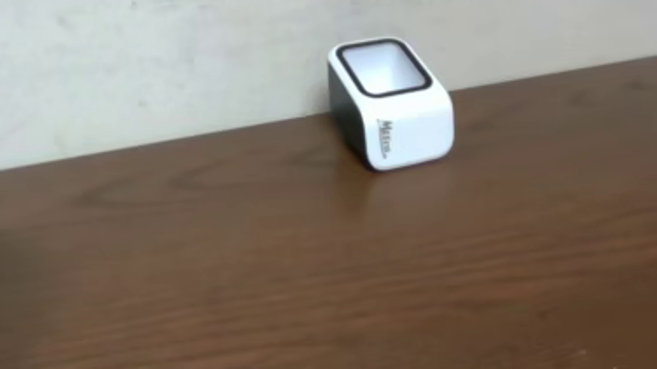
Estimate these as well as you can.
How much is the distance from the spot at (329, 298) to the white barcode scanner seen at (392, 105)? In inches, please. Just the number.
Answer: 7.9
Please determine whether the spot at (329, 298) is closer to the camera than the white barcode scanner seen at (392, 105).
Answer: Yes.
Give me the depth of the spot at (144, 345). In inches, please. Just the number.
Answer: 13.4
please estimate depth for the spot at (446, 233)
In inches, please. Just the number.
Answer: 17.0
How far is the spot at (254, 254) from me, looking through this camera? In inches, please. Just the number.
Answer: 16.4
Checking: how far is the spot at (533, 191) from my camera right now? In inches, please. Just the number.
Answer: 18.8
